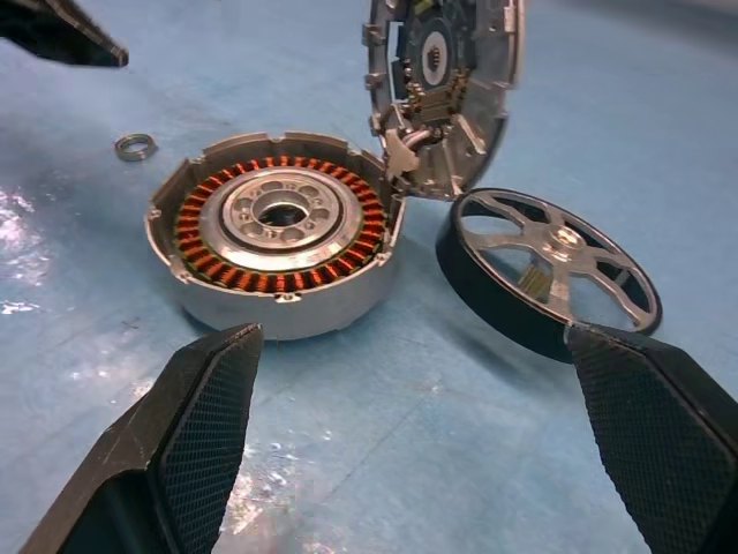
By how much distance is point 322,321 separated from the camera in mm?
157

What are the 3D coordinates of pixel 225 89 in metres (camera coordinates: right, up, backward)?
(-0.091, 0.123, -0.294)

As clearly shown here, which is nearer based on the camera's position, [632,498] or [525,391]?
[632,498]

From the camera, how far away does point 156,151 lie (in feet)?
0.808

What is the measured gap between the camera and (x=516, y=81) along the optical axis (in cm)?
11.3

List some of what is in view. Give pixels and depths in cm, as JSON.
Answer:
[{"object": "motor housing", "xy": [278, 231], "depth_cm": 17.0}, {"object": "lid", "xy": [444, 81], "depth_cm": 14.9}]

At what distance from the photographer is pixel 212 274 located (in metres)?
0.157

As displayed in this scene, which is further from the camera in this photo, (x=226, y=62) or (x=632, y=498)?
(x=226, y=62)

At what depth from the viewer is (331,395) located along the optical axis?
0.159 m

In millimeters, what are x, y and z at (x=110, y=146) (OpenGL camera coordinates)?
(-140, 73, -248)

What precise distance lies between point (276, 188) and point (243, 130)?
98 millimetres

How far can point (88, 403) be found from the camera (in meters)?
0.151

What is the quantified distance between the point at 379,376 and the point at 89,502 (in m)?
0.117

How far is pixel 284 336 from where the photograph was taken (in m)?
0.158

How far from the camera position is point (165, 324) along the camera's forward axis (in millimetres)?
174

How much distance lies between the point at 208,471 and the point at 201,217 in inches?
4.78

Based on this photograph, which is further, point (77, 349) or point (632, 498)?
point (77, 349)

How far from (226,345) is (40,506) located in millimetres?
97
